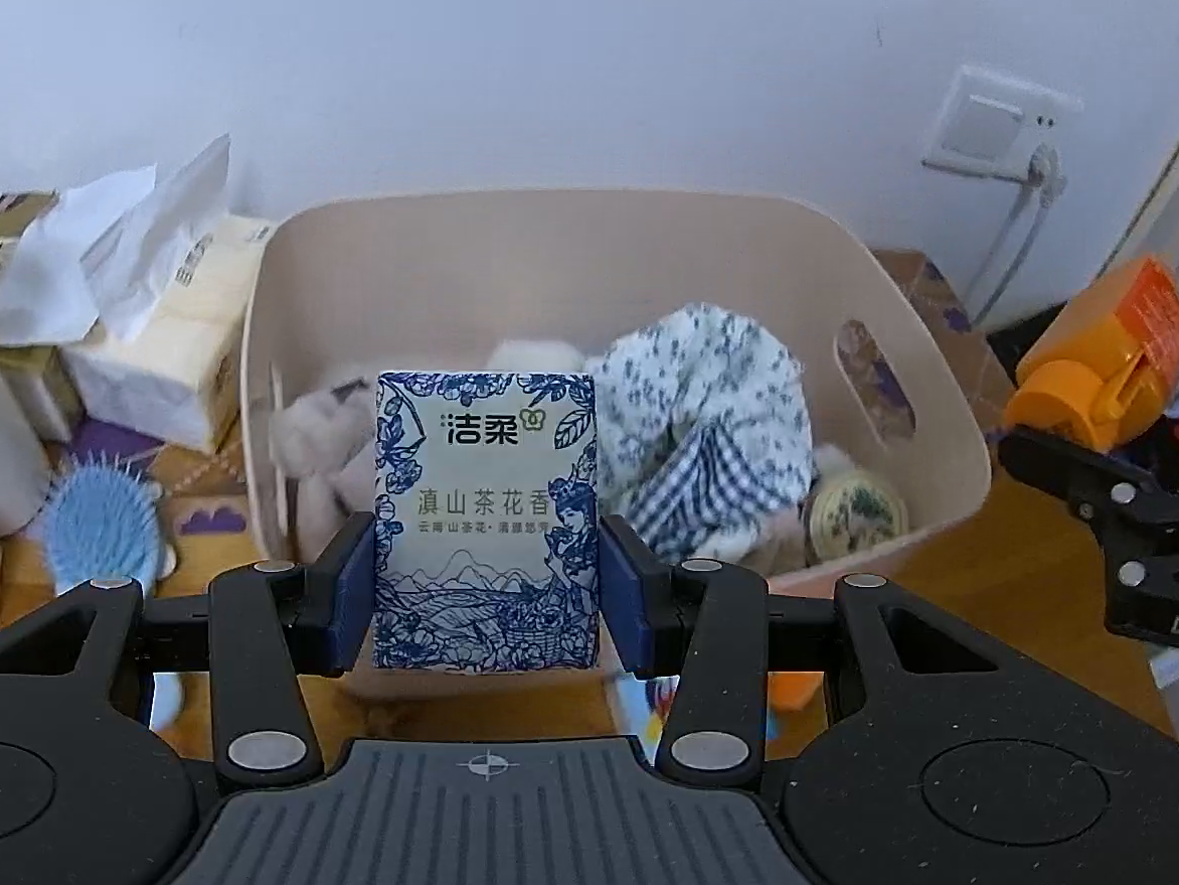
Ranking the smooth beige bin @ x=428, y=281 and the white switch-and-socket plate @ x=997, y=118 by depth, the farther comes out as the white switch-and-socket plate.
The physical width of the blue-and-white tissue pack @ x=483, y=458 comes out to 4.1 cm.
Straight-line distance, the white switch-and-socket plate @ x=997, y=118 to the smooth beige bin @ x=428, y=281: 46.3 cm.
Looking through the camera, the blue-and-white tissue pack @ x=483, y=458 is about 14.2 cm away.
